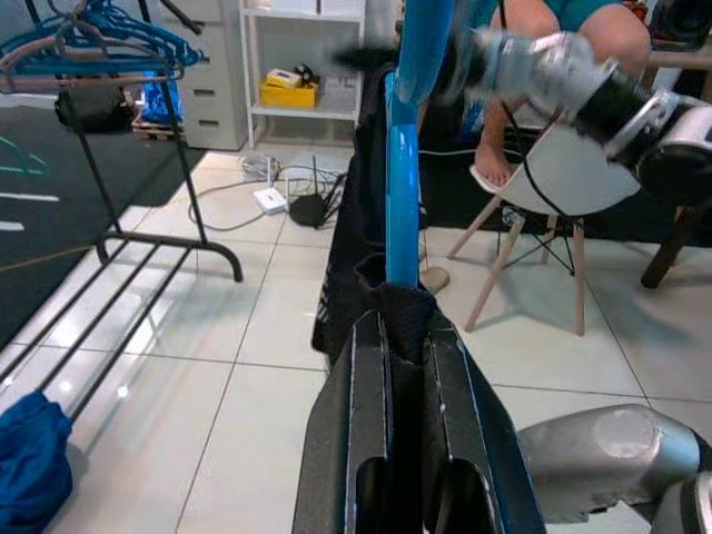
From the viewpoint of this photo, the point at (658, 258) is 1.44m away.
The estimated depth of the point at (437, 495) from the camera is 0.07m.
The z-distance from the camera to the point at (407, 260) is 0.10m.
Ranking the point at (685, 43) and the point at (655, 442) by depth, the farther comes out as the point at (685, 43).
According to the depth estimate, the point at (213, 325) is 1.27m from the camera.
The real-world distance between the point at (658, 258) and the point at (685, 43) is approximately 0.63m.
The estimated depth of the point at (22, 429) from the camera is 0.88m.
